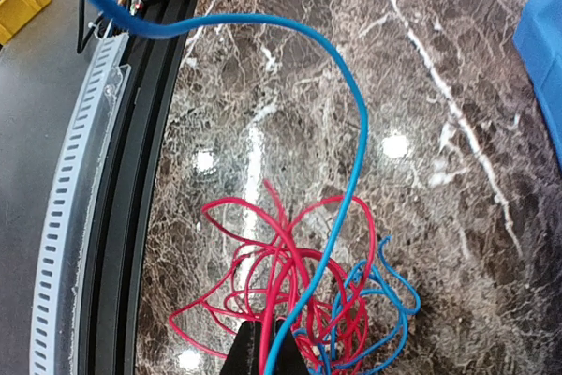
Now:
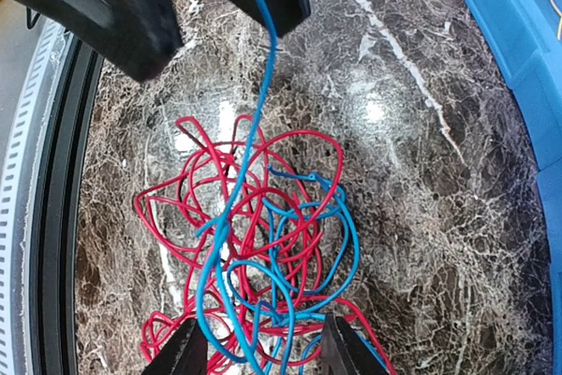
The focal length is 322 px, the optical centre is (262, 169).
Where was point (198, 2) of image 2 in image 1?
[275, 59]
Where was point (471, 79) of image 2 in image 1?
[534, 175]
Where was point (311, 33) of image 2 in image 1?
[395, 115]
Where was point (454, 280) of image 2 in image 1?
[502, 356]
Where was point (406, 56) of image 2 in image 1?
[481, 150]
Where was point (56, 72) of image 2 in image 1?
[113, 109]
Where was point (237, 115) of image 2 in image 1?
[323, 195]
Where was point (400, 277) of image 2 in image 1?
[459, 354]
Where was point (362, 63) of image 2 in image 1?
[443, 154]
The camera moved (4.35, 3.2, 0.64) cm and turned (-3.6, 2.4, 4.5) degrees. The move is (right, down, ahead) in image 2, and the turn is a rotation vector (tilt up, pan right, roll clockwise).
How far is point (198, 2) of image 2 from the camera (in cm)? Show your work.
In image 1: (275, 59)
Lens distortion: too large to triangulate
Depth: about 22.4 cm
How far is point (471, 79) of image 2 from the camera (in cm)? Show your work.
In image 1: (534, 175)
Lens distortion: too large to triangulate
Depth: about 14.9 cm
